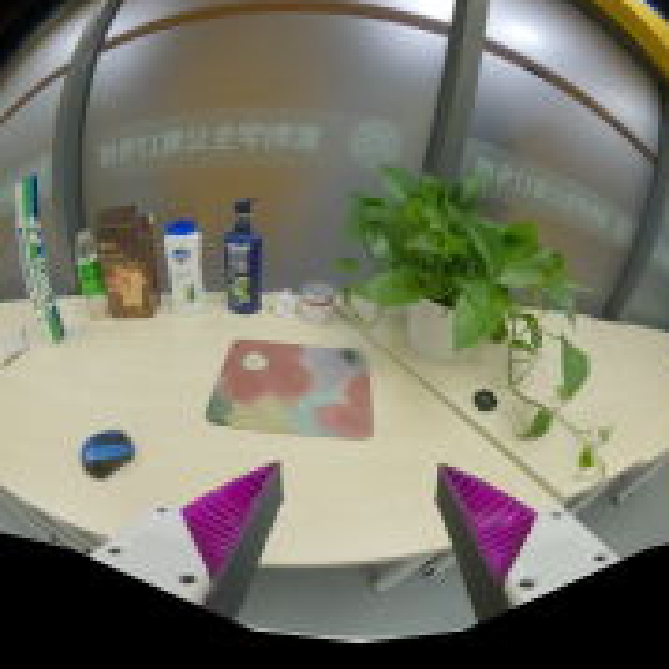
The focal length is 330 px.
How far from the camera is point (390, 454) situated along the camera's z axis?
0.439m

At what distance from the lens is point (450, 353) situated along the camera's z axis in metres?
0.596

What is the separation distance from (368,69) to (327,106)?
139mm

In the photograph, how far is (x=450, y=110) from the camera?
1.847 feet

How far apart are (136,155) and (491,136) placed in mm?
904

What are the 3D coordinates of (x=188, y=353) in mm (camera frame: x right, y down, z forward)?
(-272, 32, 567)

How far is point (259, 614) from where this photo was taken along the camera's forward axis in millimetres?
706

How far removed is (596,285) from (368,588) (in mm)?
1404

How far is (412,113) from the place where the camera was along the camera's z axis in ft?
2.073

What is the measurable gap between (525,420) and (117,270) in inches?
33.75

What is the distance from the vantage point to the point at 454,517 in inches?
4.45

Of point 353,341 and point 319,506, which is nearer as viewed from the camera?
point 319,506

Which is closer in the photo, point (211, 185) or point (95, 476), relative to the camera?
point (95, 476)

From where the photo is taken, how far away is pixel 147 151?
1.997ft

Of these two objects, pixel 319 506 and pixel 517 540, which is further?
pixel 319 506

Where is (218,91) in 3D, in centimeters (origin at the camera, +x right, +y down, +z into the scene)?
(-28.0, -56.1, 55.6)

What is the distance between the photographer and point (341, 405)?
507mm

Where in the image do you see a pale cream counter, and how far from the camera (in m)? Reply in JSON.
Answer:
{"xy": [166, 454], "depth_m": 0.391}
